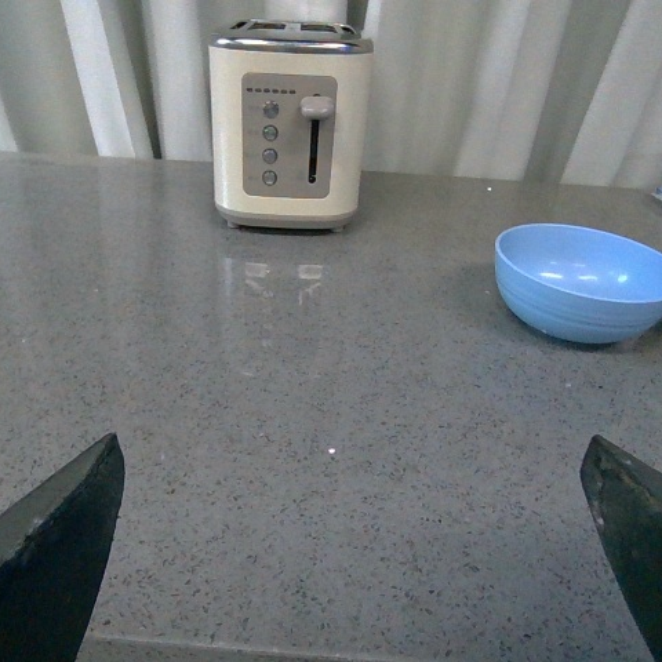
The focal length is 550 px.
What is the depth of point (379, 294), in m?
0.471
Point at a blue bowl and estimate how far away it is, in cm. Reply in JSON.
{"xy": [589, 268], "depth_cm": 46.7}
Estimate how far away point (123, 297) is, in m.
0.451
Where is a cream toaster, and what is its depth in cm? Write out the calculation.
Pixel: (288, 79)
Edge pixels: (212, 122), (364, 126)
Span in pixels = sqrt((364 - 212)^2 + (126 - 122)^2) = 152 px
True span ≈ 14.3 cm
Distance = focal length * true span / span in pixels = 550 * 14.3 / 152 = 51.7 cm
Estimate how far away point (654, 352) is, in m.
0.408
